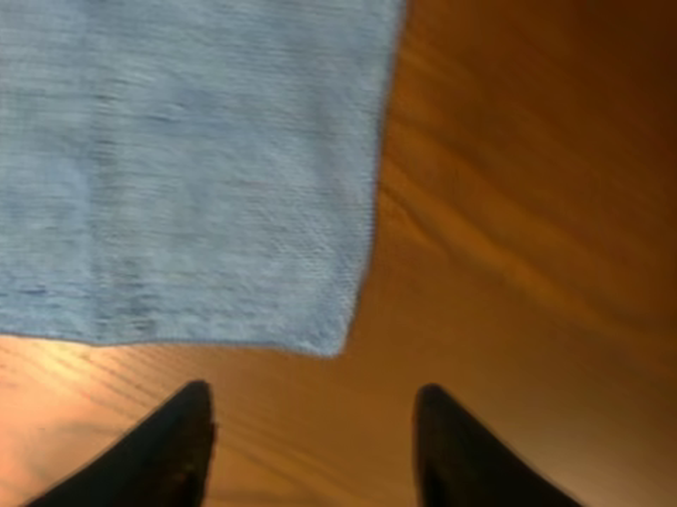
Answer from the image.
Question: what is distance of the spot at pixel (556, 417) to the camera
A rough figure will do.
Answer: 12 inches.

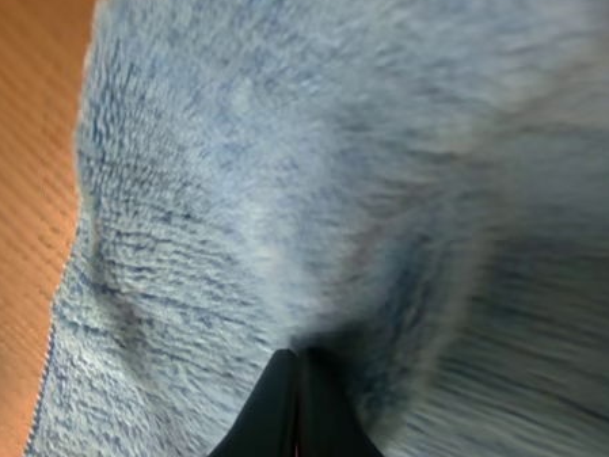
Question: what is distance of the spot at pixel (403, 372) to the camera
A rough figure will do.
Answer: 4 inches.

